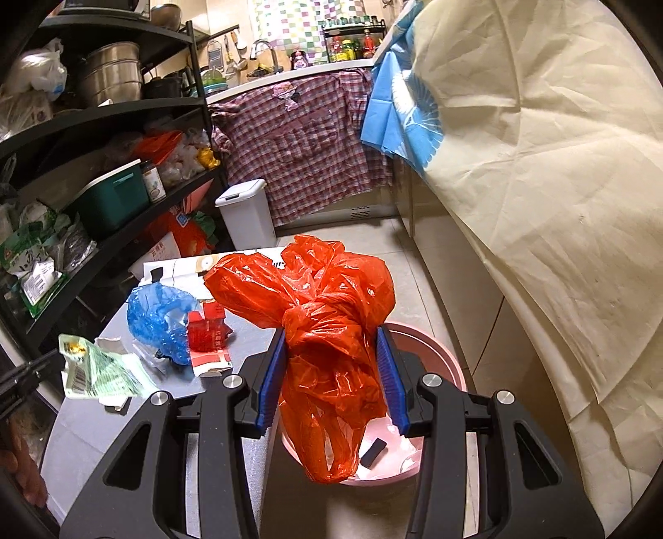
What distance is there between the knotted orange plastic bag at x=314, y=314 and the spot at pixel x=343, y=353 (centimeters)? -> 2.1cm
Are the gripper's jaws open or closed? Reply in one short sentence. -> The jaws are open, with a plastic bag between them.
Could you check if the knotted orange plastic bag at x=314, y=314 is closer to the camera than 8cm? -> no
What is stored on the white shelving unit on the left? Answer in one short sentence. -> The shelving unit on the left is black, not white, and it holds metal pots, plastic bags and a green container.
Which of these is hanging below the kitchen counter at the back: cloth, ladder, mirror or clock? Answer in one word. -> Cloth
From the camera's point of view, is the pink bin at x=443, y=356 or the spot at pixel x=343, y=353 farther away? -> the pink bin at x=443, y=356
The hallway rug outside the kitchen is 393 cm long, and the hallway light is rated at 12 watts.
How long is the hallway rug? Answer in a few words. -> 393 cm long
